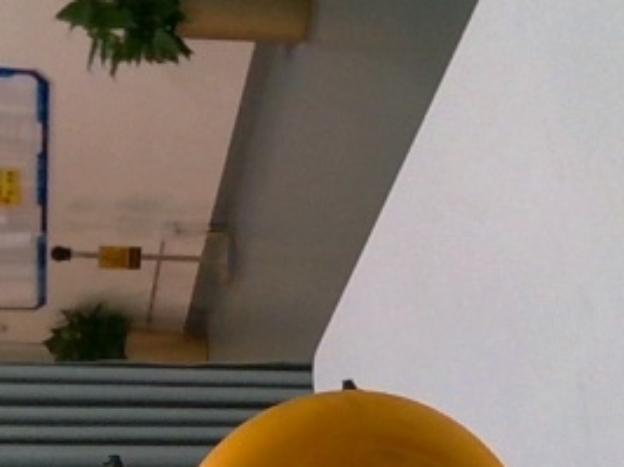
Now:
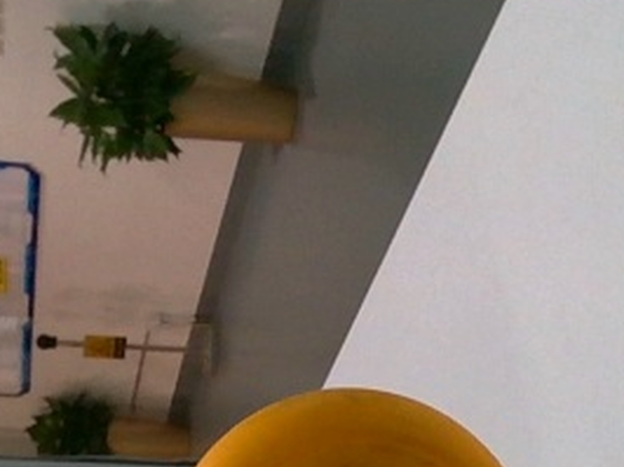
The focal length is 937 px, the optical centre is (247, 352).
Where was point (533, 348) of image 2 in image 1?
[580, 201]
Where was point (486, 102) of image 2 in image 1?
out of view
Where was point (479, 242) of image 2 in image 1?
[520, 95]
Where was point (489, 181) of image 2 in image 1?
[531, 27]
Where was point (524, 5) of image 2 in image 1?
out of view
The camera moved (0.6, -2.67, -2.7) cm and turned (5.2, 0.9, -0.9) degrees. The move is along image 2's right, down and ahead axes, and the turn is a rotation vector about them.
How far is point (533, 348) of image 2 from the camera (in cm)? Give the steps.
Match in image 1: (580, 201)
Lens distortion: small
Corrected for the turn = (580, 201) rotated by (-5.2, -0.9, 0.9) degrees = (562, 293)
Shift in y = 293 − 348 = -55 px
Pixels from centre = 293 − 352 = -59 px
Depth = (focal length × move down − pixels from centre × move ahead) / shift = (937 × (-2.67) − (-59) × (-2.7)) / (-55) = (-2501.79 − 159.3) / (-55) = -2661.09 / (-55) = 48.4 cm
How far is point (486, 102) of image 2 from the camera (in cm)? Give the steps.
Match in image 1: out of view, so can't triangulate
Depth ≈ 55.1 cm
